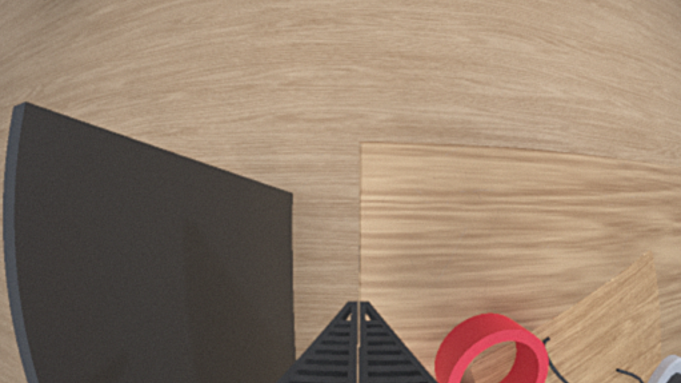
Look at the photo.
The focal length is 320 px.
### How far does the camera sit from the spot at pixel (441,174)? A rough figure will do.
11 inches

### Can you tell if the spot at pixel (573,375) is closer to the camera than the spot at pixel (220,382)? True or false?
True

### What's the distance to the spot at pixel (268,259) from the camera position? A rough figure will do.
31 inches

